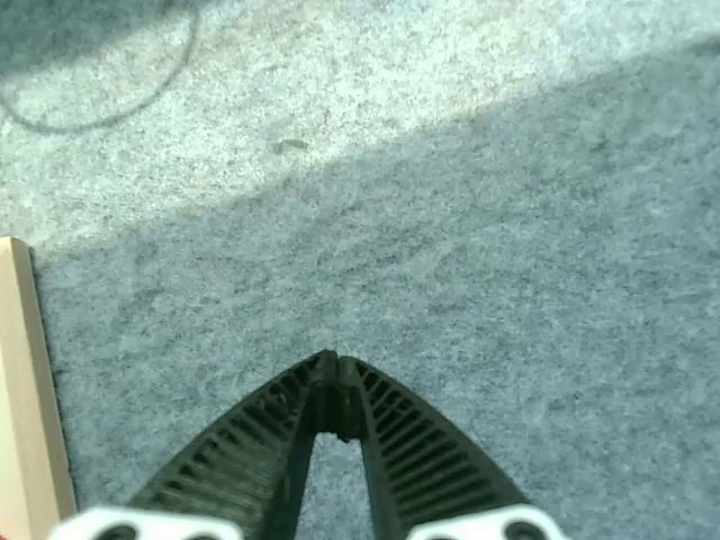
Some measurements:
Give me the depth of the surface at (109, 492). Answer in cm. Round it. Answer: I'd say 16 centimetres.
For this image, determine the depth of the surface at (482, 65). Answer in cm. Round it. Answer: Its depth is about 19 centimetres.
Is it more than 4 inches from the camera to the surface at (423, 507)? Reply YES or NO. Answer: NO
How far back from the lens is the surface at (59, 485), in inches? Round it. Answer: It's roughly 6 inches from the lens.
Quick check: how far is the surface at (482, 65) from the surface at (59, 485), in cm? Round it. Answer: Close to 20 centimetres.
